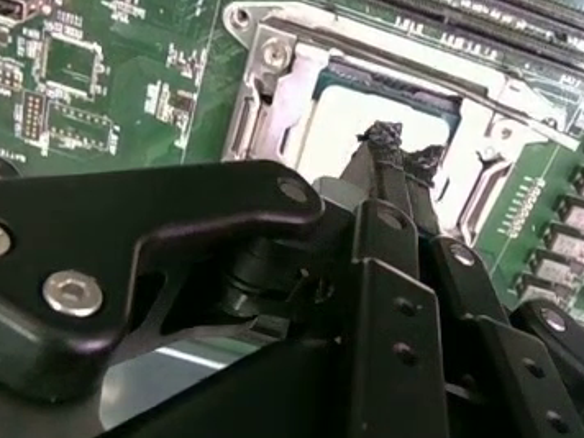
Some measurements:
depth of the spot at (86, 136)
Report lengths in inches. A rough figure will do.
8 inches.
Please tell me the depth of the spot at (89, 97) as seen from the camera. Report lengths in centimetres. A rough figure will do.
20 centimetres.
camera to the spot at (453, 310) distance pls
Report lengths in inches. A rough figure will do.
4 inches.
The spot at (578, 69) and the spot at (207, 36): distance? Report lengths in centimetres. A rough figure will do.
10 centimetres.
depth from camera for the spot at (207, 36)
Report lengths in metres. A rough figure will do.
0.19 metres.
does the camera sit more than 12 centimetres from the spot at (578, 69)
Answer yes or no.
Yes.
